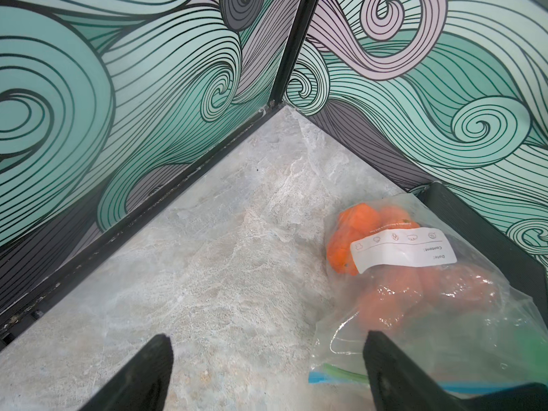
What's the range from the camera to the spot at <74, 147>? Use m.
about 0.248 meters

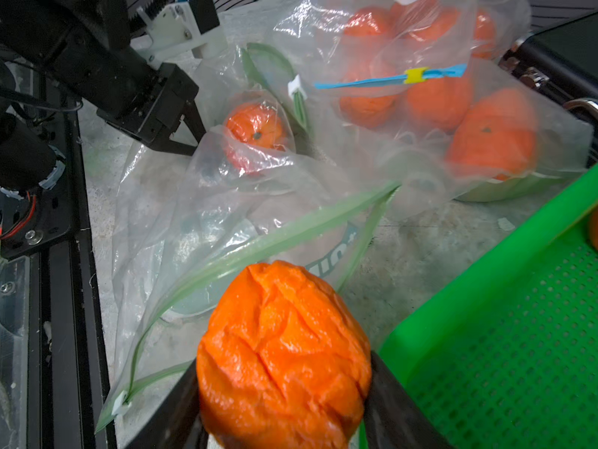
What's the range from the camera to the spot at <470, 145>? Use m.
about 0.256 meters

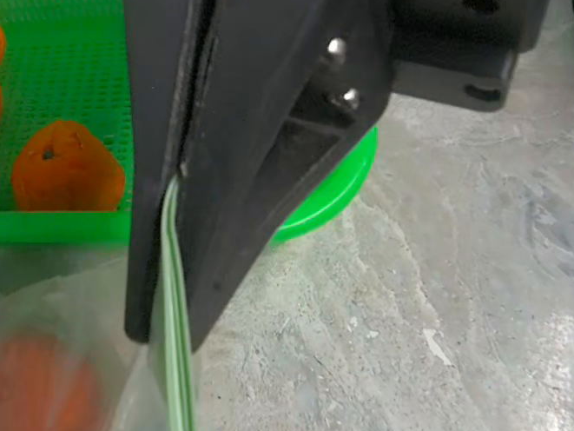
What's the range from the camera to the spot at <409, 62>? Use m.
about 0.135 meters

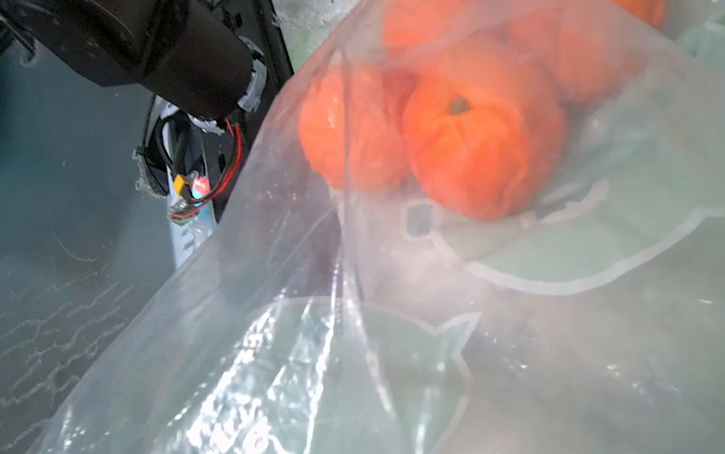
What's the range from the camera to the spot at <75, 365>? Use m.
about 0.349 meters

